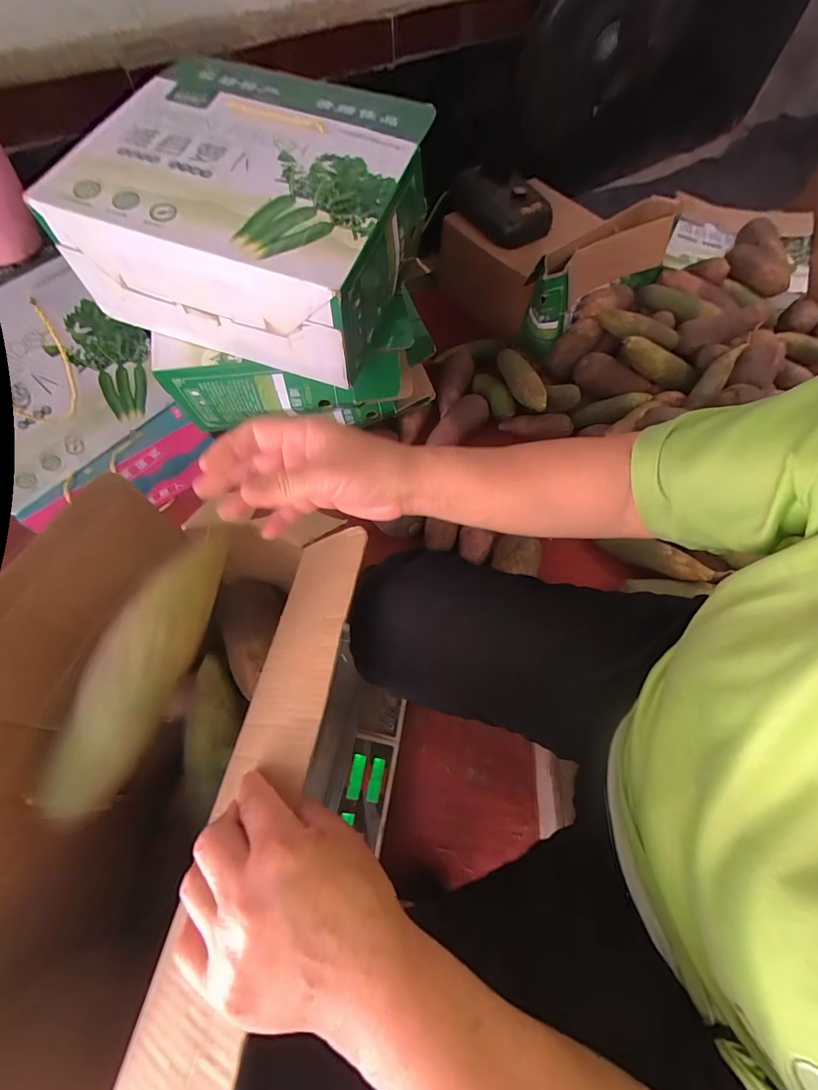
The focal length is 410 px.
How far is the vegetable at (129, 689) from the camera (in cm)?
26.8
